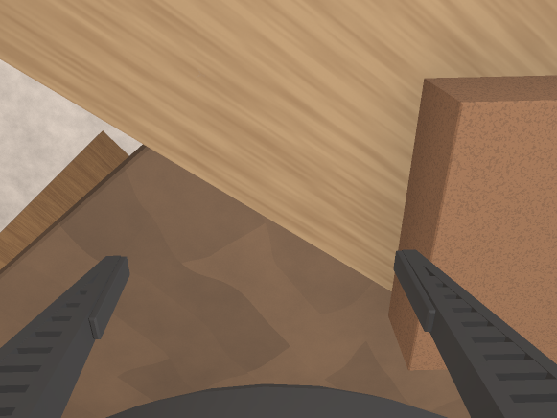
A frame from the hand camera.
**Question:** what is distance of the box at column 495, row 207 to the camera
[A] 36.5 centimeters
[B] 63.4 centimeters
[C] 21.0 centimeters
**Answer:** C

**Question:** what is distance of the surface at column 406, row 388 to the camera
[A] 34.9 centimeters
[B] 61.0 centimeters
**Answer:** A

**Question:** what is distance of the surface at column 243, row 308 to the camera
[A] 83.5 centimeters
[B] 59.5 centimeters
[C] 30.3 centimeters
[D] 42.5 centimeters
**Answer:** C

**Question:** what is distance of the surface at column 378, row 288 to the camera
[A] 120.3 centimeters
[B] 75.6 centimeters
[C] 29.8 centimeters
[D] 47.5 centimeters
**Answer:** C

